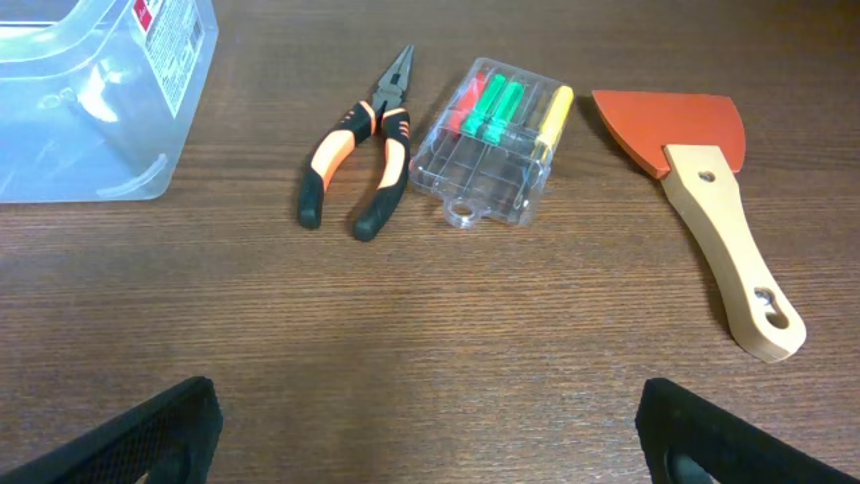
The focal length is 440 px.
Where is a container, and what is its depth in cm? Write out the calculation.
Location: (481, 162)
Endpoints: (431, 129), (550, 168)
Apparent size = √((550 − 431)² + (168 − 129)²) = 125 px
True size ≈ 7.4 cm
Depth = focal length × true size ÷ apparent size = 440 × 7.4 ÷ 125 = 26.0 cm
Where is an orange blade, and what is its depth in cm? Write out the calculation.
Location: (652, 120)
Endpoints: (611, 133), (744, 139)
Apparent size = √((744 − 611)² + (139 − 133)²) = 133 px
True size ≈ 8.5 cm
Depth = focal length × true size ÷ apparent size = 440 × 8.5 ÷ 133 = 28.1 cm
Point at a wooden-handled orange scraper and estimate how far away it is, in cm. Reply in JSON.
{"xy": [676, 129], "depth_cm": 27.3}
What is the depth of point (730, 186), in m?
0.245
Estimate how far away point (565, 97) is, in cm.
27.7
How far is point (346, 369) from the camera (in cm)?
19.3
